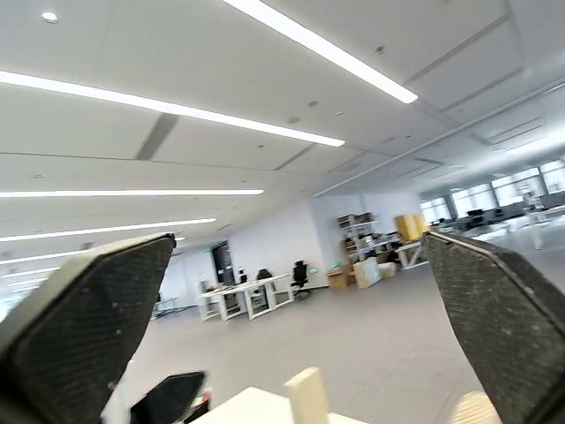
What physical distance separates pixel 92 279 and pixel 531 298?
90 millimetres

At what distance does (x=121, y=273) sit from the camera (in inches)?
2.64

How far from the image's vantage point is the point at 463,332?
0.245 feet

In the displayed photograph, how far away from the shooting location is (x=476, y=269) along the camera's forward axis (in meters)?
0.068

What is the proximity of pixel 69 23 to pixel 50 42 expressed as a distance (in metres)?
0.184

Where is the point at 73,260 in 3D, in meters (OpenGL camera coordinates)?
(-0.050, -0.008, -0.062)

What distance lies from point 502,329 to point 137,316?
0.295ft

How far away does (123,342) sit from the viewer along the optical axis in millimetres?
67

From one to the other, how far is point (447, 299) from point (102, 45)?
223.7 cm

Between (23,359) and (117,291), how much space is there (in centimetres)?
2.2

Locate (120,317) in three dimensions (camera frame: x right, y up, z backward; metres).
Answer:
(-0.043, -0.023, -0.067)

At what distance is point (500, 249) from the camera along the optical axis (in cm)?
6.7

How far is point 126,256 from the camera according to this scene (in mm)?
70

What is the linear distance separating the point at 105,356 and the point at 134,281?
0.019 meters

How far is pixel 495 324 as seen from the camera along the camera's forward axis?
0.200ft

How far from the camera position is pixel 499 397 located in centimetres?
6.1

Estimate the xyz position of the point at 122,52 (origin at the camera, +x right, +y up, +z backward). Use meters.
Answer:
(-1.074, 1.092, -1.691)

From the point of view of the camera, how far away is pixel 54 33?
1467 mm
